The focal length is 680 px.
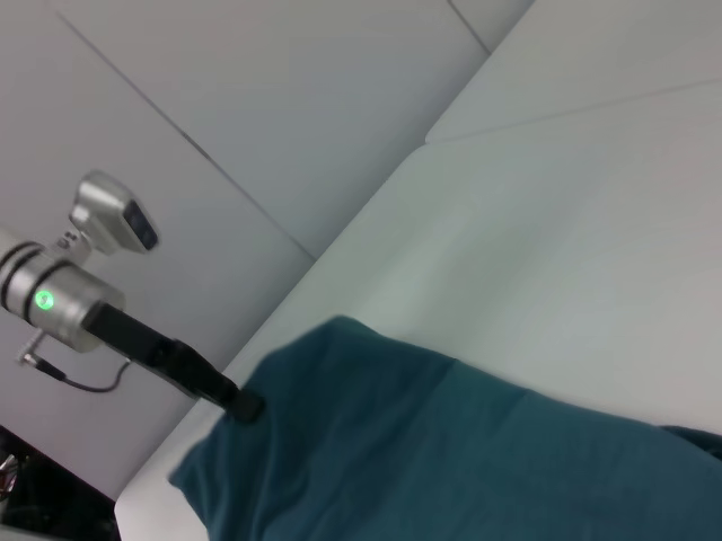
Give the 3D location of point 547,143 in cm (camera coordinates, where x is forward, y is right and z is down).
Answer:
(66.3, 17.4, -12.6)

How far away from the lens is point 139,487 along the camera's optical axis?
80.0cm

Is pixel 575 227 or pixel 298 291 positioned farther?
pixel 298 291

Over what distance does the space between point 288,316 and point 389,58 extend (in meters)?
0.40

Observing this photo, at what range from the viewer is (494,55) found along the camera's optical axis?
38.64 inches

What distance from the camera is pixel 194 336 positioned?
89.8 centimetres

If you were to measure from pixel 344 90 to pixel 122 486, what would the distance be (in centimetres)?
58.9

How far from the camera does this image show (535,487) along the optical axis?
35.6 cm

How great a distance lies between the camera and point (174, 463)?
0.77m

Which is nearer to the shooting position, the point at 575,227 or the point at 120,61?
the point at 575,227

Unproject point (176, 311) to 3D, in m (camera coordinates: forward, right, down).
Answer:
(0.885, -0.246, 0.049)

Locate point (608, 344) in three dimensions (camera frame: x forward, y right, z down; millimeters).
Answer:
(410, 144, 42)

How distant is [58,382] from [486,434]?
59.9 centimetres

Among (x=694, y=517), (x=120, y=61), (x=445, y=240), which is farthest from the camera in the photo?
(x=120, y=61)

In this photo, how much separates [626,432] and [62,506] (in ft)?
6.15

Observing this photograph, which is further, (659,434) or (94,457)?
(94,457)

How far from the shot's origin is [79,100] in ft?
2.65

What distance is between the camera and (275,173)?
0.93m

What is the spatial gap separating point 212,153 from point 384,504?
0.58m

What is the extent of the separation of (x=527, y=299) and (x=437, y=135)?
1.533ft

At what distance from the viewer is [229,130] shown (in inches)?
35.04

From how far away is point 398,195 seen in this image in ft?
2.84

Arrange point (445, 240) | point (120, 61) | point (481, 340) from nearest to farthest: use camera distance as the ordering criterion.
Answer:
point (481, 340) < point (445, 240) < point (120, 61)
